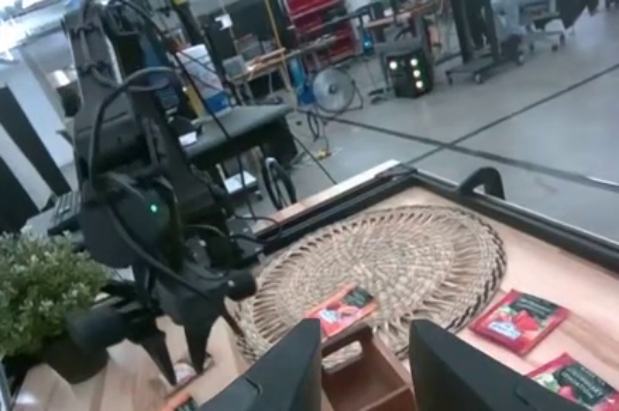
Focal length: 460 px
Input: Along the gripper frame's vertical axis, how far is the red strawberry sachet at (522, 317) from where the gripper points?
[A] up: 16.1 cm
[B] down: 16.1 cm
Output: B
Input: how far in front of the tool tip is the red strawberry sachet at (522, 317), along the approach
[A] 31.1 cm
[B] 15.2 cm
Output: A
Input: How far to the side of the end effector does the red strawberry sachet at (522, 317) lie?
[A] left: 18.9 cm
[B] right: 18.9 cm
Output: B
